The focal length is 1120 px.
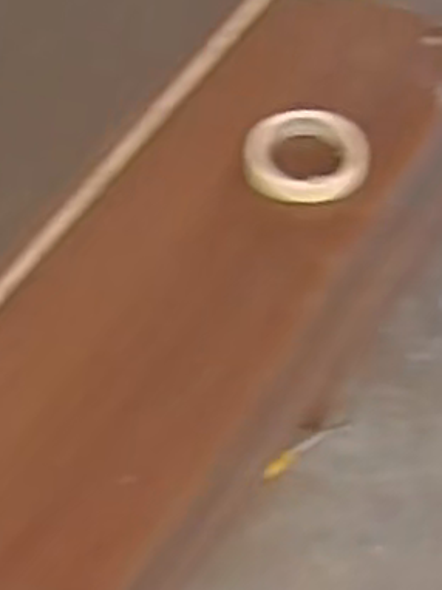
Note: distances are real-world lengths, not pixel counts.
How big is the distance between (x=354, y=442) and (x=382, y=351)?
0.150 m

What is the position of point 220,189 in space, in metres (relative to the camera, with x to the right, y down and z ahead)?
(0.000, -0.088, 0.945)

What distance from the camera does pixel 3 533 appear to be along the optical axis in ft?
2.582

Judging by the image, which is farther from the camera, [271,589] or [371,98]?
[271,589]

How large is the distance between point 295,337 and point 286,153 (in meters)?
0.173

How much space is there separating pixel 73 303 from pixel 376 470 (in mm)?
742

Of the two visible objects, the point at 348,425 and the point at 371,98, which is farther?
the point at 348,425

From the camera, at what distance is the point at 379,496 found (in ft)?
4.891

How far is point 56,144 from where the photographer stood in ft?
3.467

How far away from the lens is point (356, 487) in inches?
58.93

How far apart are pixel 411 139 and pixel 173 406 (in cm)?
32.7

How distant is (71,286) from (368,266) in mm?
246

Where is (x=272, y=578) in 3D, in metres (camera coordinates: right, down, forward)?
(0.066, 0.363, 1.420)

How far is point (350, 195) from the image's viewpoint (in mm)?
945

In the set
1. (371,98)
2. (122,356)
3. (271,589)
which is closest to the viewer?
(122,356)

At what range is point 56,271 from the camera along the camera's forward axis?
0.907 m

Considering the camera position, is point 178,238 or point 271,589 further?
point 271,589

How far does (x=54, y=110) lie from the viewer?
1073 millimetres

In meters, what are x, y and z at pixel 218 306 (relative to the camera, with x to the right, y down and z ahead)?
(-0.002, 0.009, 0.879)

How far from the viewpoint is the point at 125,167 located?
3.175 feet

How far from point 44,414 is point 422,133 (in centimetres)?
41.1

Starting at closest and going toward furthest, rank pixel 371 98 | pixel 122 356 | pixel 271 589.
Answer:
pixel 122 356
pixel 371 98
pixel 271 589

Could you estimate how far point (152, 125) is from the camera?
99.1 centimetres
